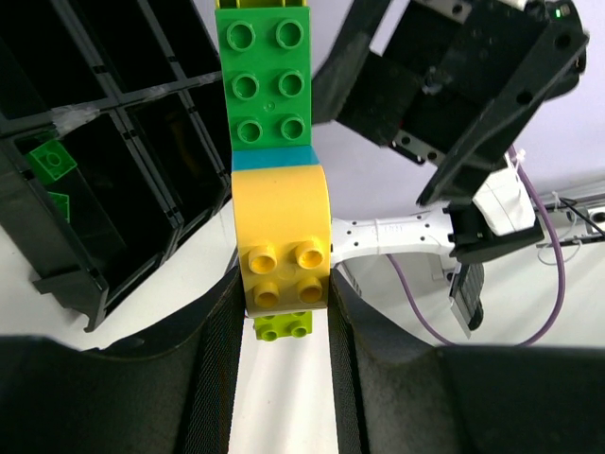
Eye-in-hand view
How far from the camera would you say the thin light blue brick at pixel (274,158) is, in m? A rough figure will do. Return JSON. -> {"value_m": 0.13}
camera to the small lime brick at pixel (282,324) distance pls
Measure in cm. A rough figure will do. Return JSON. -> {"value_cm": 16}
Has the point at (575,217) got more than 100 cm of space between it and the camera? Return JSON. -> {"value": false}
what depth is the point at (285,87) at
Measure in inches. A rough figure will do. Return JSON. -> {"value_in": 5}
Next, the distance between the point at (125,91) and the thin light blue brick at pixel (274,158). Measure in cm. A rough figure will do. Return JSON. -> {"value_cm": 43}
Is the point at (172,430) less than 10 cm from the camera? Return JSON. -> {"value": true}
